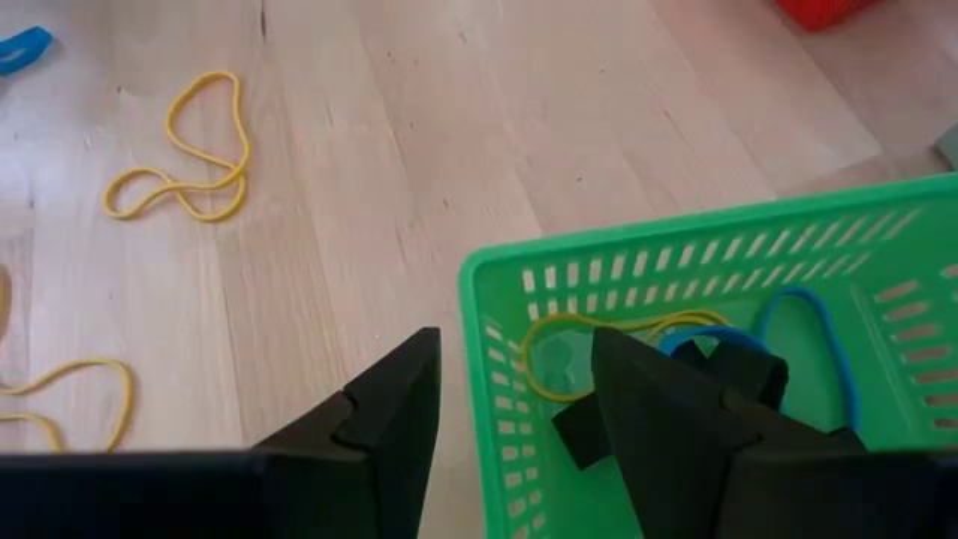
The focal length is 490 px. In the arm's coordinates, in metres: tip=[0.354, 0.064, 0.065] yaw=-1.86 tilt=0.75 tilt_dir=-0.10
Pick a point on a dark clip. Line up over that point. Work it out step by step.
Dark clip: pixel (734, 375)
Spot straight below the gripper: (540, 391)
Error right in the image ≈ 0.061 m
Error up in the image ≈ 0.001 m
Image right, in the arm's axes = (cos(yaw), sin(yaw)) = (cos(-1.86), sin(-1.86)) = (-0.285, -0.958)
Image up, in the arm's axes = (-sin(yaw), cos(yaw)) = (0.958, -0.285)
Move = error right * image right + error up * image up = 0.061 * (-0.285, -0.958) + 0.001 * (0.958, -0.285) = (-0.016, -0.059) m
Target = tip + move = (0.354, 0.064) + (-0.016, -0.059) = (0.338, 0.005) m
Length of the move = sqrt((-0.016)^2 + (-0.059)^2) = 0.061 m
Lined up to begin with (within 0.02 m)? 0.061 >= 0.02, so no
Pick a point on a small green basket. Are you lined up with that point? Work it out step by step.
Small green basket: pixel (494, 285)
Spot straight below the gripper: (540, 391)
Error right in the image ≈ -0.011 m
Error up in the image ≈ 0.027 m
Image right, in the arm's axes = (cos(yaw), sin(yaw)) = (cos(-1.86), sin(-1.86)) = (-0.285, -0.958)
Image up, in the arm's axes = (-sin(yaw), cos(yaw)) = (0.958, -0.285)
Move = error right * image right + error up * image up = -0.011 * (-0.285, -0.958) + 0.027 * (0.958, -0.285) = (0.029, 0.003) m
Target = tip + move = (0.354, 0.064) + (0.029, 0.003) = (0.383, 0.067) m
Length of the move = sqrt(0.029^2 + 0.003^2) = 0.029 m
Lined up (within 0.02 m)? 0.029 >= 0.02, so no
